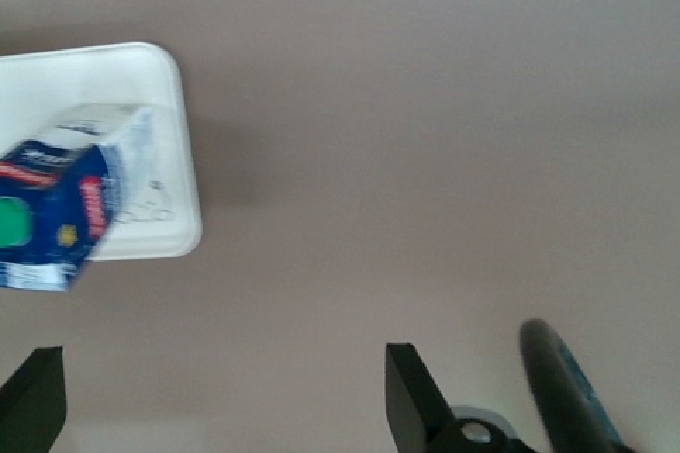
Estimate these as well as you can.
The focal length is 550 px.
Of the right or left border of the picture, which does the green cap near (6,215) sit nearer to?
Answer:
left
Nudging the green cap near (6,215) so it sits nearer the image's vertical centre line means moving it which way, left or right?
Answer:
right
